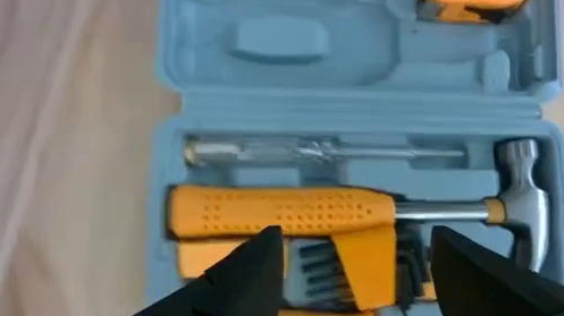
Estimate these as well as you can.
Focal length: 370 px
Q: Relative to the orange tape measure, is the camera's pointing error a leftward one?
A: yes
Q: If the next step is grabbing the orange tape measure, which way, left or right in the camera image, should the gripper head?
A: right
